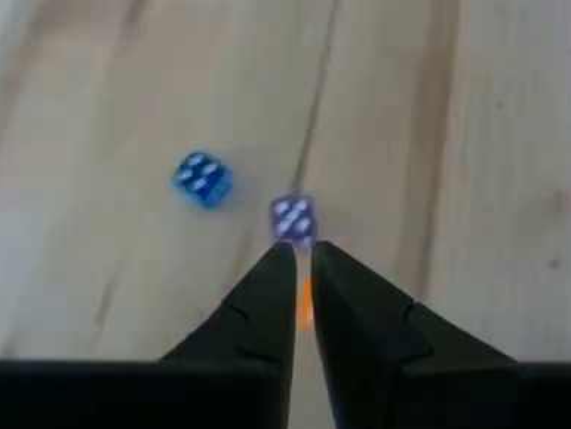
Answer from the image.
Suppose the blue die near x=202, y=175 gets packed so it sits right over the tiny purple die near x=291, y=208. In the photo, does the blue die near x=202, y=175 move right or left?
right
Wiping the photo from its left edge toward its right edge, which gets reached sooner, the tiny purple die near x=291, y=208 or the blue die near x=202, y=175?
the blue die
